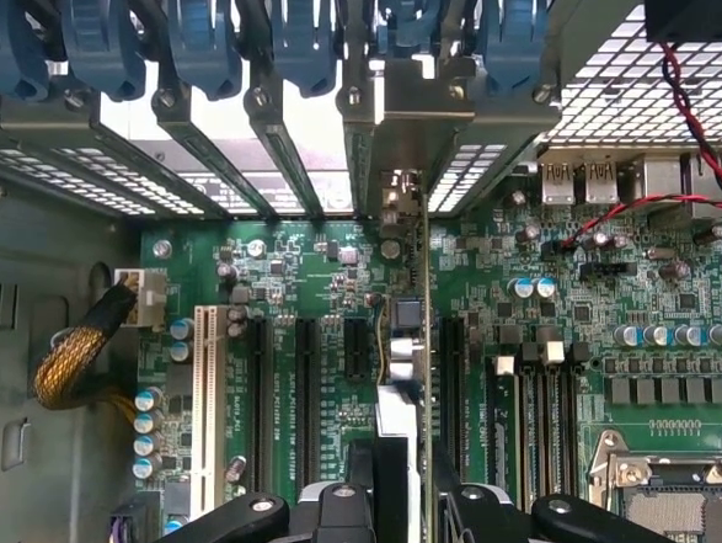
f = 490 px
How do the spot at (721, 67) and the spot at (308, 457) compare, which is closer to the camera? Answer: spot at (721, 67)
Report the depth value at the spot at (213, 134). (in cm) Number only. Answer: 11.6
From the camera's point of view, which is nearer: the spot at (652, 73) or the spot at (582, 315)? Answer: spot at (652, 73)
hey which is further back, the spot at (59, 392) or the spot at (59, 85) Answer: spot at (59, 392)
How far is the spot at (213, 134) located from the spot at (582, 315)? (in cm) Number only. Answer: 16.9
